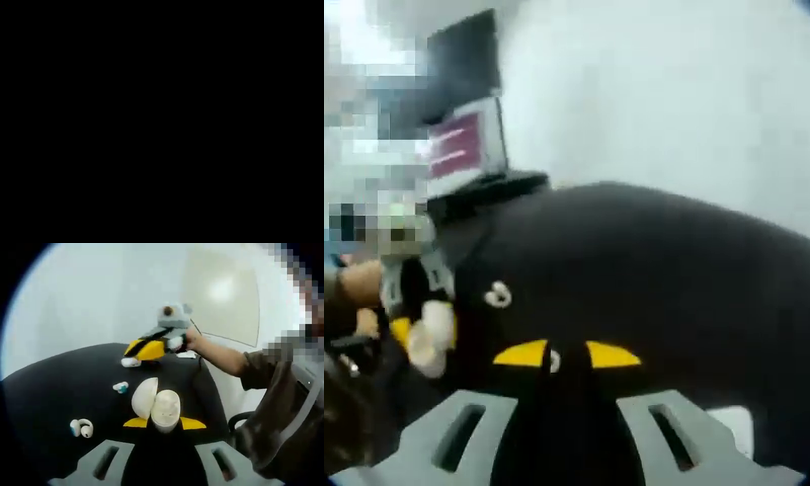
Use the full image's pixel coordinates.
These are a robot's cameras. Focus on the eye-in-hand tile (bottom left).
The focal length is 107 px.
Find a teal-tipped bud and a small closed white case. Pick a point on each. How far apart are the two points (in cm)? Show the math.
Teal-tipped bud: pixel (122, 388), depth ≈ 16.9 cm
Small closed white case: pixel (129, 363), depth ≈ 28.7 cm
Gap in the image plane ≈ 5.3 cm
Depth gap = 28.7 - 16.9 = 11.8 cm
Total distance = sqrt(gap in the image plane^2 + depth gap^2) = sqrt(5.3^2 + 11.8^2) = 12.9 cm
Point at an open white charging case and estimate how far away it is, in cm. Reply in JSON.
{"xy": [159, 406], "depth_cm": 10.2}
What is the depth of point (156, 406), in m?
0.102
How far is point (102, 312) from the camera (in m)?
0.569
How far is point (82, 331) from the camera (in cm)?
46.9
